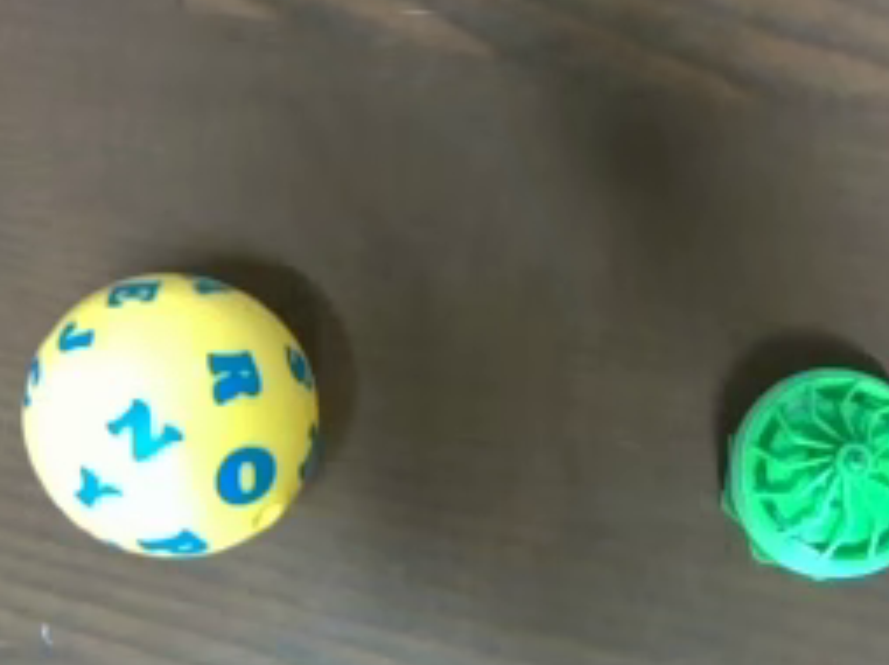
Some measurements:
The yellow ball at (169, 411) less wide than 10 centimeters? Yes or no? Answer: yes
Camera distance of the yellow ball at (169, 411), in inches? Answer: Maybe 9.3 inches.
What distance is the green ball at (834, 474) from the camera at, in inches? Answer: Estimated at 10.7 inches.
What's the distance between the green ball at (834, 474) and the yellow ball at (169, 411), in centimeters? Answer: Roughly 15.3 centimeters.
